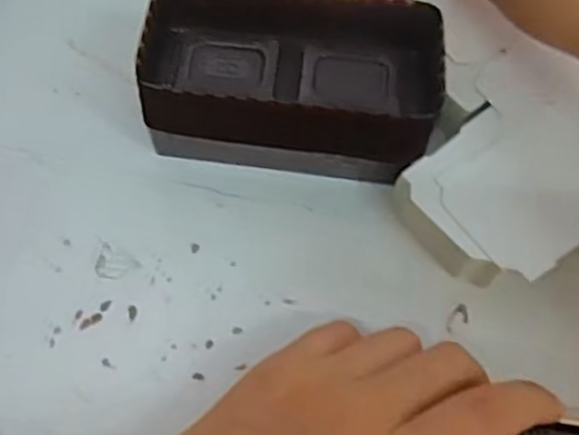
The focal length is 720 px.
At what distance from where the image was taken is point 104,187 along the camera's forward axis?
0.994 ft

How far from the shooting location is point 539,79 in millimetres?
315

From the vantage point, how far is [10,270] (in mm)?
280

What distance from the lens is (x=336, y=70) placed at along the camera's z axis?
0.292m

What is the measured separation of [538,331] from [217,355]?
0.125 m

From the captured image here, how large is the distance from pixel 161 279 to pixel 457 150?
0.430 ft

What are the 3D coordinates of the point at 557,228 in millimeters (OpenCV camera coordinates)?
(101, 4, 287)

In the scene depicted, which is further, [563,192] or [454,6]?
[454,6]

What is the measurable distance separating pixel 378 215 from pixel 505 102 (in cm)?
7.2

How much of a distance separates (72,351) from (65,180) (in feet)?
0.245

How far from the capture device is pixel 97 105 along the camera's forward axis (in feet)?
1.056

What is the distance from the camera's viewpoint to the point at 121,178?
0.306 meters

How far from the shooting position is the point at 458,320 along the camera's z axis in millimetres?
294

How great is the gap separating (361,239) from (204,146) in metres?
0.075

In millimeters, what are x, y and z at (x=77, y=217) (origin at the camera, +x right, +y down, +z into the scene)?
(-88, 0, 293)

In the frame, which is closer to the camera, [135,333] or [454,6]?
[135,333]

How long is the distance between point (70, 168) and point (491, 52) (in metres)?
0.190

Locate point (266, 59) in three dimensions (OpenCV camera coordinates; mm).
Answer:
(-9, -65, 292)

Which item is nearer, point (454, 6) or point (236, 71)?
point (236, 71)

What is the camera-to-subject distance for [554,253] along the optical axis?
28.2 centimetres

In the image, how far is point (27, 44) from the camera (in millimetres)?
326
